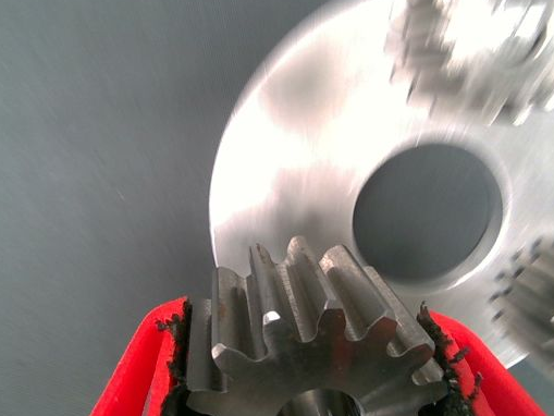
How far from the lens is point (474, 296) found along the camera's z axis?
0.15 meters

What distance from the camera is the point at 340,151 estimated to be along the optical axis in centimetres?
12.8

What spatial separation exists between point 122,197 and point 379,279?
0.08m

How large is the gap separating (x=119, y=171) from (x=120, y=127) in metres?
0.01

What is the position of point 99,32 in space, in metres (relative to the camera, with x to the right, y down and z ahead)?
(-0.049, -0.049, 0.117)

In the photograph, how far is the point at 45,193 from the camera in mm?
126

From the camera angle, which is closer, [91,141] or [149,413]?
[149,413]

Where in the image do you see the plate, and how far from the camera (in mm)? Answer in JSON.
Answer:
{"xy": [288, 134], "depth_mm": 124}

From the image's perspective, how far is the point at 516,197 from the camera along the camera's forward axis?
0.463 ft

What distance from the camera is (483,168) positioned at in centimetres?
14.0

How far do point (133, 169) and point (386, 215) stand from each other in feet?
0.27

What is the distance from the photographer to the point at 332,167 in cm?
12.9

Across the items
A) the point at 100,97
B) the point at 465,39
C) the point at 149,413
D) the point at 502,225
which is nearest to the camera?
the point at 149,413

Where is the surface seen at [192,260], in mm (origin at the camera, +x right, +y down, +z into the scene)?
(-28, 17, 137)

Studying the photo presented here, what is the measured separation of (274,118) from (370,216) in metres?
0.05

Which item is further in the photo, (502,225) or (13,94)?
(502,225)

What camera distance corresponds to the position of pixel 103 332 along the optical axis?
0.14 metres

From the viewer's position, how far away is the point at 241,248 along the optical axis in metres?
0.13

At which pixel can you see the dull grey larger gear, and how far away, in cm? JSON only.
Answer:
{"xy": [310, 369], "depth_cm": 7.1}
